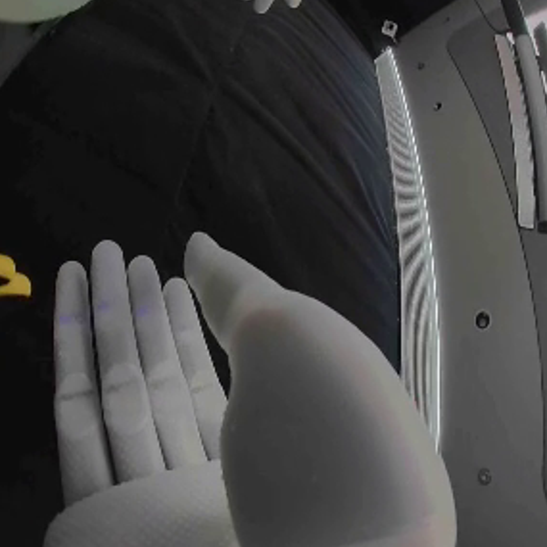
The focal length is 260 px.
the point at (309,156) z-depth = 110.2cm
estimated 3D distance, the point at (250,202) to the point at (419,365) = 114.3cm
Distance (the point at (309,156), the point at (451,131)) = 120.7cm
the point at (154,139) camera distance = 62.9cm
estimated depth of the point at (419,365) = 126.9cm
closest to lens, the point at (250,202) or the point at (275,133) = The point at (250,202)
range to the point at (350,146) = 141.1cm
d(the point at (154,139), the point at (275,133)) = 48.7cm
